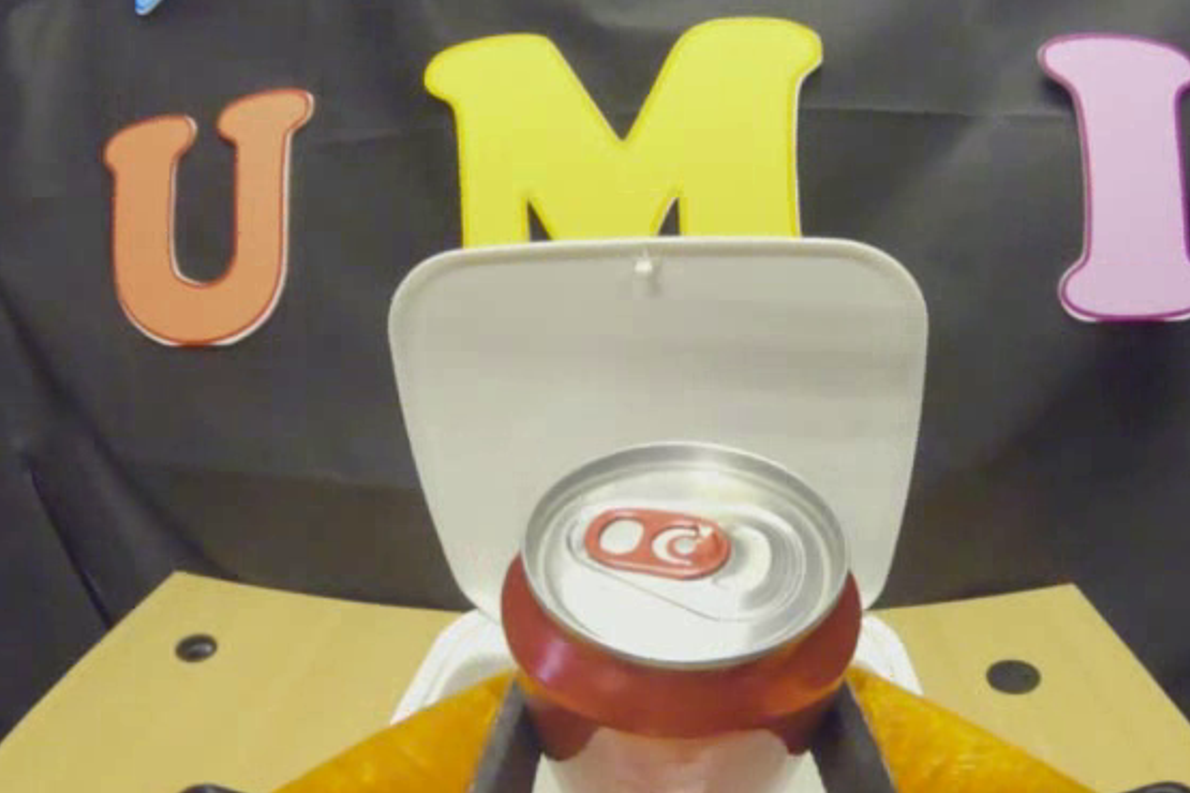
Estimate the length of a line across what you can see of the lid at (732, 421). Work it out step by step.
Real size ≈ 19.0 cm
Edge pixels: (408, 429), (918, 417)
Apparent size = √((918 − 408)² + (429 − 417)²) = 510 px
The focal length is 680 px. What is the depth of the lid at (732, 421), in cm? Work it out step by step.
Distance from the camera = focal length × real size ÷ apparent size = 680 × 19.0 ÷ 510 = 25.3 cm
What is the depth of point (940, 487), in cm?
62.4
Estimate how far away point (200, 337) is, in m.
0.609
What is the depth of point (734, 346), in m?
0.231
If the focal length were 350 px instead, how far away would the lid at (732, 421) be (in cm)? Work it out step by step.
Distance from the camera = focal length × real size ÷ apparent size = 350 × 19.0 ÷ 510 = 13.0 cm
